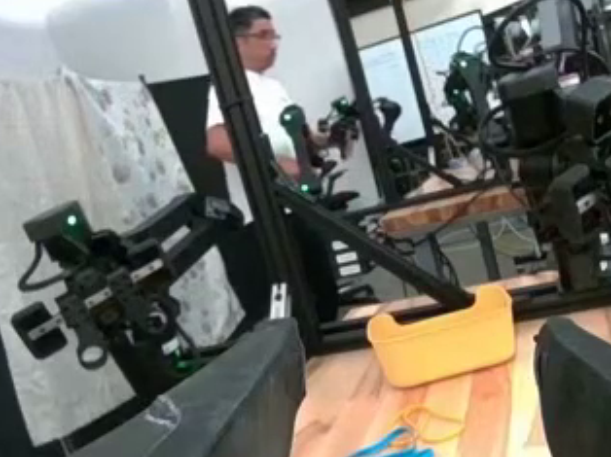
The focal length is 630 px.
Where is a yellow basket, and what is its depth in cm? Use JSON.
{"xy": [438, 347], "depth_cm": 64.8}
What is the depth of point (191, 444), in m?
0.064
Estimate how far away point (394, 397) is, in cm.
65.2
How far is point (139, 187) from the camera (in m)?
2.345
